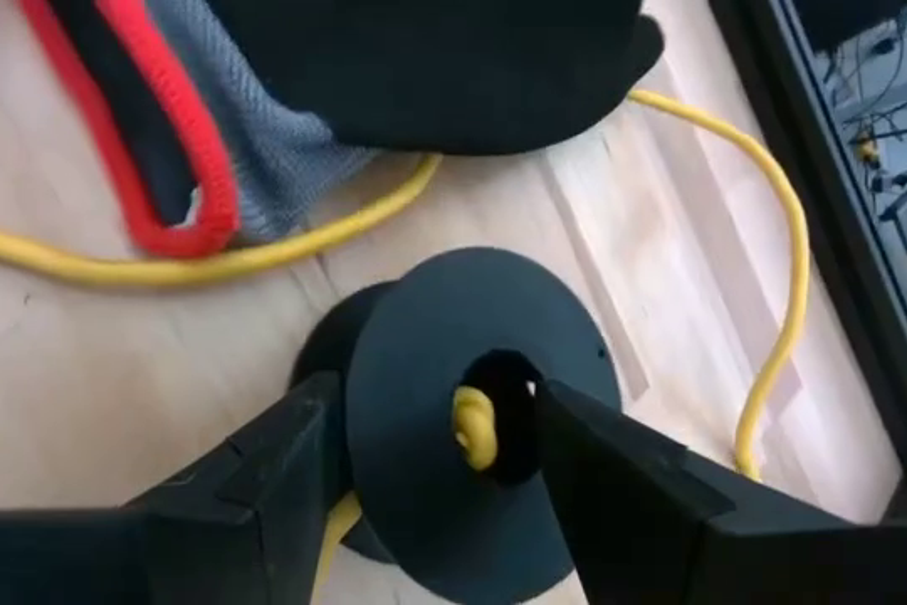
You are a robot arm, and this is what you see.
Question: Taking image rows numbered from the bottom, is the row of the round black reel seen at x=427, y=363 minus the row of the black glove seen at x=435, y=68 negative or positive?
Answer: negative

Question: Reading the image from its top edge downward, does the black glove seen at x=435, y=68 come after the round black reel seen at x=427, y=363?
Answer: no

